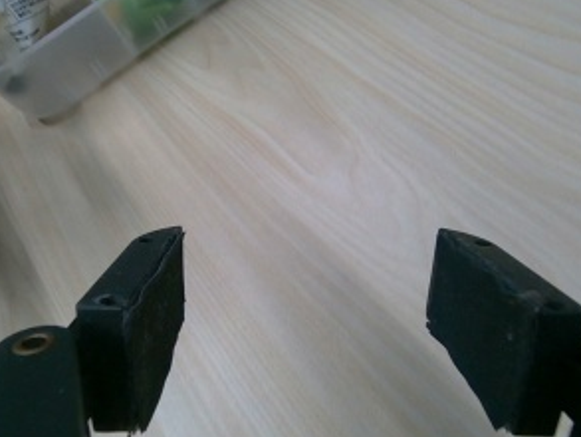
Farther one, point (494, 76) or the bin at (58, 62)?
The bin at (58, 62)

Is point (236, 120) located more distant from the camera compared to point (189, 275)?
Yes

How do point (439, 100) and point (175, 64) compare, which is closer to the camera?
Point (439, 100)

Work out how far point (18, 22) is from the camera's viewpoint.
0.248 m

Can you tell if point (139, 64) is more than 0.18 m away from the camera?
Yes

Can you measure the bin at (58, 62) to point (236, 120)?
0.121 m

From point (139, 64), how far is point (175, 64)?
0.030 m

